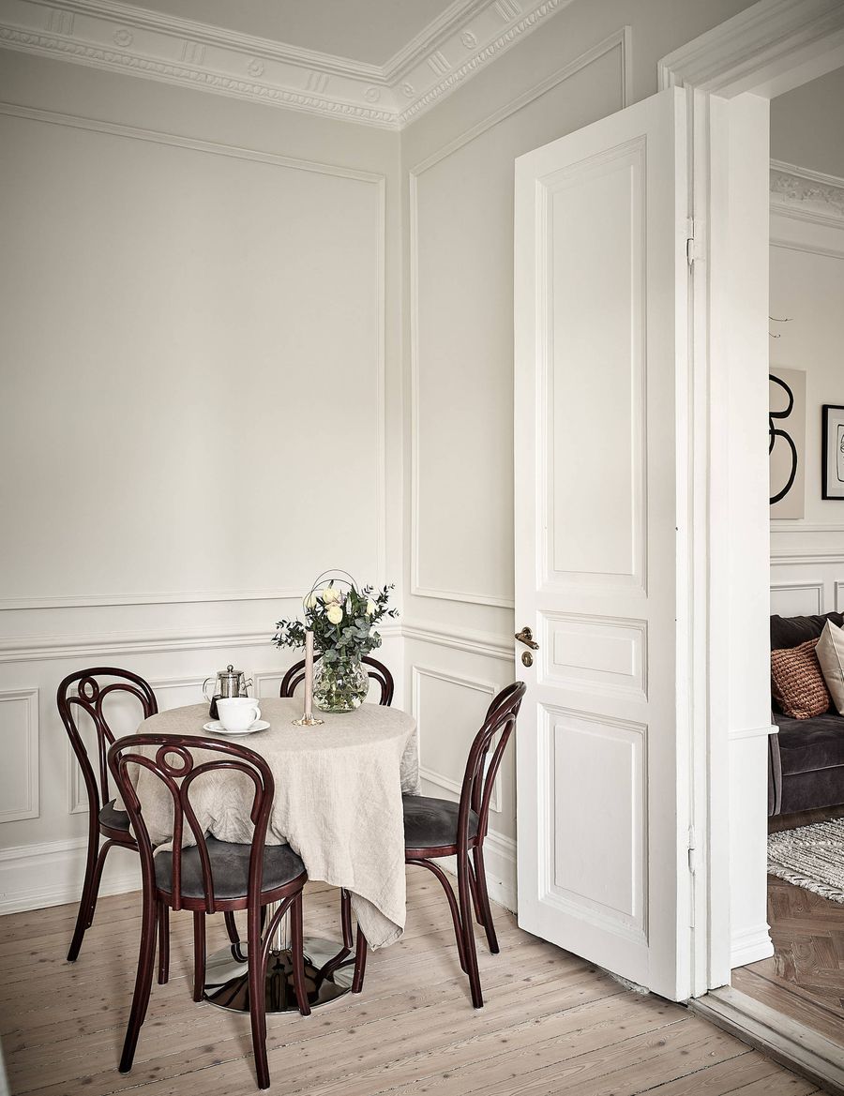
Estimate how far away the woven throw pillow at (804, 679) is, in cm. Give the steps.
Opposite edges: (788, 648), (806, 719)
Actual size ≈ 35.3 cm
Size in pixels = √((806 - 788)² + (719 - 648)²) = 73 px
Focal length ≈ 910 px
Distance from the camera = focal length · actual size / size in pixels = 910 · 35.3 / 73 = 440.0 cm
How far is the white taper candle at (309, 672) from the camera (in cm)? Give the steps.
Opposite edges: (309, 631), (309, 725)
Actual size ≈ 29.0 cm
Size in pixels = 725 - 631 = 94 px
Distance from the camera = focal length · actual size / size in pixels = 910 · 29.0 / 94 = 280.7 cm
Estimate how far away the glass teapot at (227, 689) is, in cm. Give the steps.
Opposite edges: (208, 713), (252, 680)
Actual size ≈ 16.5 cm
Size in pixels = √((252 - 208)² + (713 - 680)²) = 55 px
Distance from the camera = focal length · actual size / size in pixels = 910 · 16.5 / 55 = 273.0 cm
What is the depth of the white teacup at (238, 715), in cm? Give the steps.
Opposite edges: (217, 714), (260, 714)
Actual size ≈ 12.3 cm
Size in pixels = 260 - 217 = 43 px
Distance from the camera = focal length · actual size / size in pixels = 910 · 12.3 / 43 = 260.3 cm
